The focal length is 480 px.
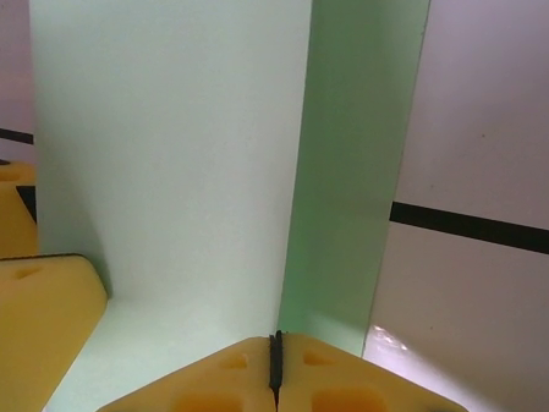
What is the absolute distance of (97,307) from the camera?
116 mm

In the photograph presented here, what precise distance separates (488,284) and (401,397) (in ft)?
0.093

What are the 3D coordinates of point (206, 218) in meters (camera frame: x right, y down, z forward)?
(-0.015, 0.003, 0.106)

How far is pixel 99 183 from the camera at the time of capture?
0.378 feet

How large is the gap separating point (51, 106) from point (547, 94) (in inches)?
4.12

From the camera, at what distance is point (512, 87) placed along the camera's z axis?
0.074 meters

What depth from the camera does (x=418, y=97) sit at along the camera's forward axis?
8.4cm

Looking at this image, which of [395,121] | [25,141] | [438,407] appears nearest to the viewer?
[438,407]

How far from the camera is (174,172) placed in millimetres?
106

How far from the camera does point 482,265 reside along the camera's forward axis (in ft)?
0.277

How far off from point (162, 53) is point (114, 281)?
58 mm

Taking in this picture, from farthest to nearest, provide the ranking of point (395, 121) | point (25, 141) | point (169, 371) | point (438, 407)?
point (25, 141) → point (169, 371) → point (395, 121) → point (438, 407)

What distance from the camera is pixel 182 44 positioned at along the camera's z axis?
0.319 feet

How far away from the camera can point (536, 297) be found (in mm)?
80

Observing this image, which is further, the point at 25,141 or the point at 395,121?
the point at 25,141

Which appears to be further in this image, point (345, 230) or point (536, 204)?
point (345, 230)

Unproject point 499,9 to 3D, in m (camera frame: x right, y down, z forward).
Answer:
(0.034, -0.030, 0.073)

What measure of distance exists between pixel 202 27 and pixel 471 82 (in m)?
0.052

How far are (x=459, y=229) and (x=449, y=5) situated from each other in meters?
0.038

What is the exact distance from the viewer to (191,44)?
0.316 feet

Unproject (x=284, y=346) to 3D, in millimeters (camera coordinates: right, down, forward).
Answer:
(2, 24, 85)

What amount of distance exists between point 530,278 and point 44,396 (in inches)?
3.83
